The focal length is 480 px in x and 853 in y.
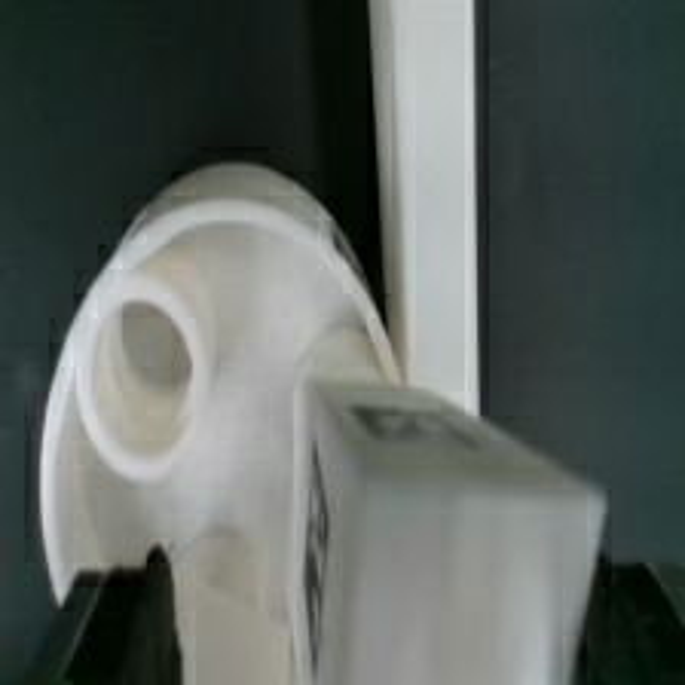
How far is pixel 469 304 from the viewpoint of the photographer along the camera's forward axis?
0.132 m

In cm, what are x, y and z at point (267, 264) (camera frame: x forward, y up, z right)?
(14.3, 1.2, -2.4)

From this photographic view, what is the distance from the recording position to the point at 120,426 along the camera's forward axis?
0.138 m

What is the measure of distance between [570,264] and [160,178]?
134 mm

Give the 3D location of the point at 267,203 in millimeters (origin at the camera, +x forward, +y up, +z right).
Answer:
(134, 21, -22)

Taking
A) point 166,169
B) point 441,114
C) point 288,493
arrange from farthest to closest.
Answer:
1. point 288,493
2. point 166,169
3. point 441,114

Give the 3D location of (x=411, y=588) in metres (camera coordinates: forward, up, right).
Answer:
(0.079, -0.023, 0.010)

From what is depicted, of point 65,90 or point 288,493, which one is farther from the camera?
point 288,493

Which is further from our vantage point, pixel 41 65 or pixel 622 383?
pixel 622 383

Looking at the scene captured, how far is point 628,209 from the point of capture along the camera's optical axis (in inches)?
6.51

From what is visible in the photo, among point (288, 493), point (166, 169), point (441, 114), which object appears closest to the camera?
point (441, 114)

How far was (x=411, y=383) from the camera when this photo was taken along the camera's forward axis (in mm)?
137

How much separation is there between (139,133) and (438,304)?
0.291ft

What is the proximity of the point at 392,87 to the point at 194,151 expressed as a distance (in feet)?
0.196

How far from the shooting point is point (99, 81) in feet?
0.437

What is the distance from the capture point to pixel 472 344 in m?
0.135

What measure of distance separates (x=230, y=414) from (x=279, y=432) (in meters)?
0.016

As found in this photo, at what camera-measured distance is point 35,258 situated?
0.465 ft

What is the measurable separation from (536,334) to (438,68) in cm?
8.0

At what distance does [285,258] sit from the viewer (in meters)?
0.143

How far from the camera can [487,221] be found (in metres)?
0.159

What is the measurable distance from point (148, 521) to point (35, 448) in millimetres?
38

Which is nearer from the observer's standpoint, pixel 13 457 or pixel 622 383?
pixel 13 457
